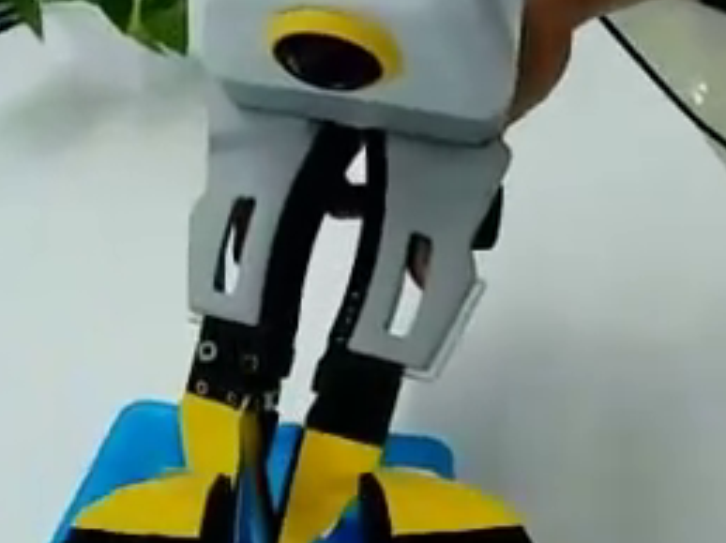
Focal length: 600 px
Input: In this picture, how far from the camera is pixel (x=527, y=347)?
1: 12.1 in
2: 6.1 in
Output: 1: 12.1 in
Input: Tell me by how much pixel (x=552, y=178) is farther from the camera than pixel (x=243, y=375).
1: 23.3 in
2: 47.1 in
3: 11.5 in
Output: 3: 11.5 in
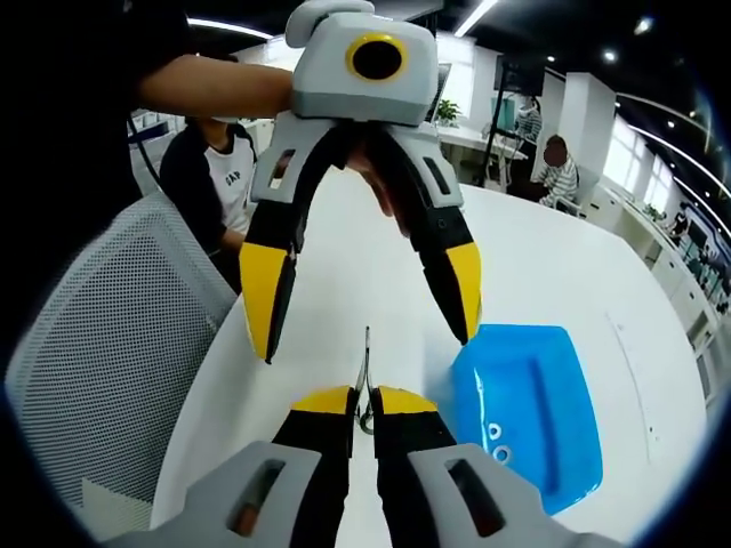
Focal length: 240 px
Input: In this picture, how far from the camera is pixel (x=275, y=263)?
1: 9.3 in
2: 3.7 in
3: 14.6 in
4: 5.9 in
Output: 2: 3.7 in
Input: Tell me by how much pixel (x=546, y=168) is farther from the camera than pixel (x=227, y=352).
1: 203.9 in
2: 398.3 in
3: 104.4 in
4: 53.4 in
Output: 4: 53.4 in
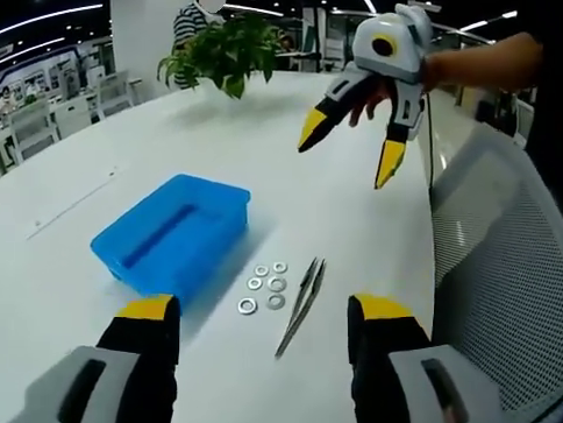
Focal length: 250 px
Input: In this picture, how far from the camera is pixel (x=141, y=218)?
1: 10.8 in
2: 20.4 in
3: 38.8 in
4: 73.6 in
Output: 1: 10.8 in
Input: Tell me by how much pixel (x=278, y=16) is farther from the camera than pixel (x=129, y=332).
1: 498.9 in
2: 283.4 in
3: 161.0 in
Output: 3: 161.0 in
